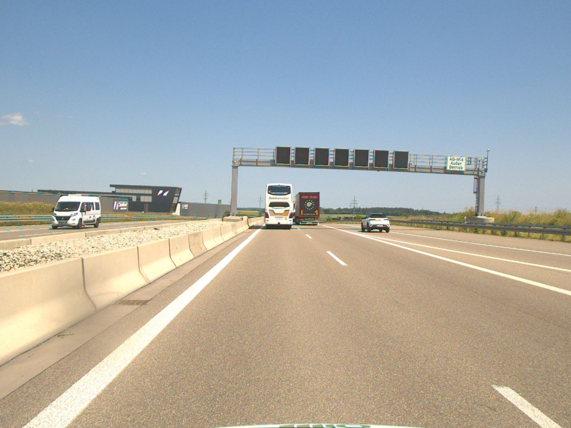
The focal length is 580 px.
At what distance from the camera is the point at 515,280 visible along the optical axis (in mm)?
13101

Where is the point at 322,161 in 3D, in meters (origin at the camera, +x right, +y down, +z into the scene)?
(3.44, -4.69, 54.06)

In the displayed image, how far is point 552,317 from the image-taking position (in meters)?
8.41

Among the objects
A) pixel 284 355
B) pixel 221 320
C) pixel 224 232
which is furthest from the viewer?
pixel 224 232

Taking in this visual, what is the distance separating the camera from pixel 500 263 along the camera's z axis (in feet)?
58.1

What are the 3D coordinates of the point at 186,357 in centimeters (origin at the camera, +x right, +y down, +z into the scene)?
(-102, 141, 597)

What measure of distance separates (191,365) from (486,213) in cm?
5453

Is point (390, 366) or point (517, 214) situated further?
point (517, 214)

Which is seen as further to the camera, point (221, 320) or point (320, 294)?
point (320, 294)

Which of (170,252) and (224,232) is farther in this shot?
(224,232)

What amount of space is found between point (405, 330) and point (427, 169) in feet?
160

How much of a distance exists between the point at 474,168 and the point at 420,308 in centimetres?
4837

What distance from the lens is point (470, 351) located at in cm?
638

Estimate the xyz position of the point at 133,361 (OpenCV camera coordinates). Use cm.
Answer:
(-154, 143, 588)

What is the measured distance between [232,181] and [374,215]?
15.0m

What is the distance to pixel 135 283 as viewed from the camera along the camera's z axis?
1130cm

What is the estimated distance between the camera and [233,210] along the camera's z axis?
178ft

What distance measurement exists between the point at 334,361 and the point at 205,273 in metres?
8.59

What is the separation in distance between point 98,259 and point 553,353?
22.4 ft

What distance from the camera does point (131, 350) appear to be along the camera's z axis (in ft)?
20.6

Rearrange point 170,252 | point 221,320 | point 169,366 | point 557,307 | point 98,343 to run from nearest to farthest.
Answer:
point 169,366, point 98,343, point 221,320, point 557,307, point 170,252

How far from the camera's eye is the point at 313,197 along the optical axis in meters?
70.7

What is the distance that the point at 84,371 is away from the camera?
5516 mm
